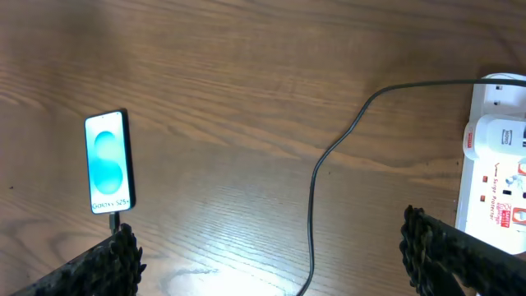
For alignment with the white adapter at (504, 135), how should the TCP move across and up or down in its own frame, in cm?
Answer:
You'd move 25.0 centimetres to the right and 3.1 centimetres down.
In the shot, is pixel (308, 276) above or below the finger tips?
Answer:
Pixel (308, 276) appears below the finger tips in the shot.
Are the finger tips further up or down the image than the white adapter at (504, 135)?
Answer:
The finger tips are further down in the image.
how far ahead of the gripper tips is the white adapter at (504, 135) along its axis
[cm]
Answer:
Roughly 18.3 centimetres.
